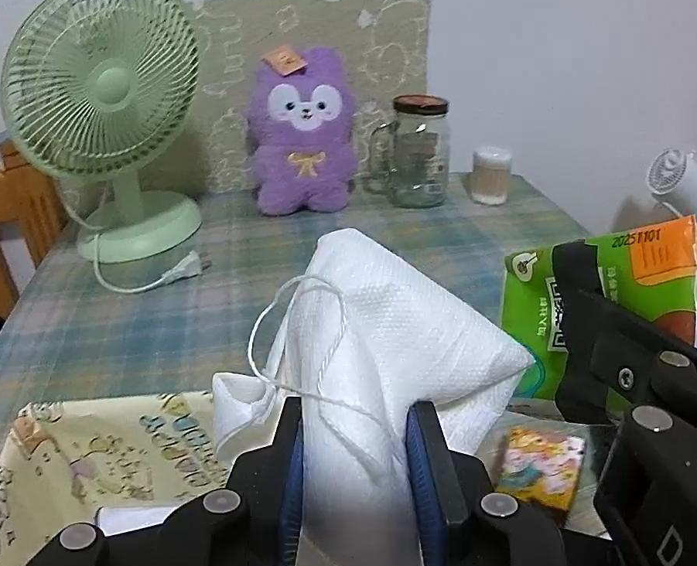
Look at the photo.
More than 0.091 metres between the camera and the cream cartoon-print fabric bin @ column 62, row 468? Yes or no? Yes
Where along the depth axis is the white drawstring cloth pouch @ column 387, row 359, counting from the camera? [m] Number only. 0.115
The cream cartoon-print fabric bin @ column 62, row 468 and the white drawstring cloth pouch @ column 387, row 359: distance? [m] Number only. 0.205
What is the depth value of pixel column 207, row 418? [m] Number only. 0.217
Which is nearer to the camera, would you say: pixel column 165, row 254 or pixel column 416, row 44? pixel column 165, row 254
